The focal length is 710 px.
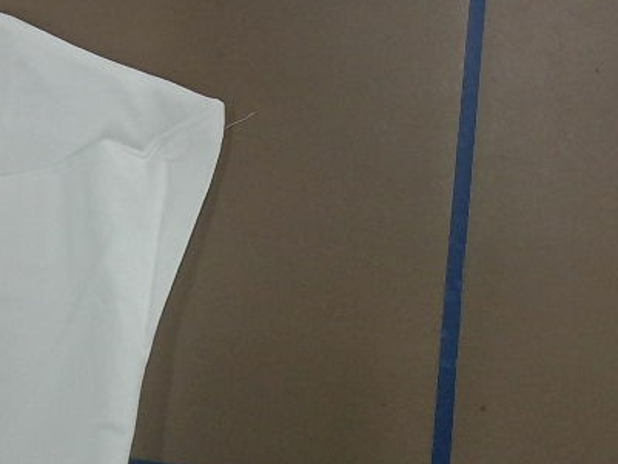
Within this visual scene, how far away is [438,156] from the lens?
1.424ft

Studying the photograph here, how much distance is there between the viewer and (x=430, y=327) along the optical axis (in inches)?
16.17

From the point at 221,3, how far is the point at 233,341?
8.83 inches

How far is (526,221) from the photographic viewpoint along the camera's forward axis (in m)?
0.420

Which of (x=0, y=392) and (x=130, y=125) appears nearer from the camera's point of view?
(x=0, y=392)

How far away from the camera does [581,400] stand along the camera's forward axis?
39.4cm

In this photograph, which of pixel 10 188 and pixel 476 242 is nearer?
pixel 476 242

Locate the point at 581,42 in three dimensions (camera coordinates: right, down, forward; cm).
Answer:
(17.0, -11.8, 44.2)

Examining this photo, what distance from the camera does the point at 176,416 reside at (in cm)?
41.2

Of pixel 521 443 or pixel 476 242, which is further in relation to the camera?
pixel 476 242

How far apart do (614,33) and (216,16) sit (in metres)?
0.254

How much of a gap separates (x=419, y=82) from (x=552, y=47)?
85mm

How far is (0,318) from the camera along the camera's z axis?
1.420 feet

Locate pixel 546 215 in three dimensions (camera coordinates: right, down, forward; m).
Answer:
(0.139, -0.010, 0.419)

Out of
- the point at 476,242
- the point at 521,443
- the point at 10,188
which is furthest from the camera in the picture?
the point at 10,188

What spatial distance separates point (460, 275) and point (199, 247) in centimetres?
15.7

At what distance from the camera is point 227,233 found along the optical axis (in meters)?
0.436

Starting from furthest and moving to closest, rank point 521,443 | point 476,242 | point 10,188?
point 10,188, point 476,242, point 521,443

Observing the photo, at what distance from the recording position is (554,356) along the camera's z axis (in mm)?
401

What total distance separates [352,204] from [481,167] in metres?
0.081

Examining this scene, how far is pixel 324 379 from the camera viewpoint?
409mm

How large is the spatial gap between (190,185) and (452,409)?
20.3 centimetres

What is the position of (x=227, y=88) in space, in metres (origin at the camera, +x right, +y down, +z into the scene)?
(-0.053, -0.093, 0.458)
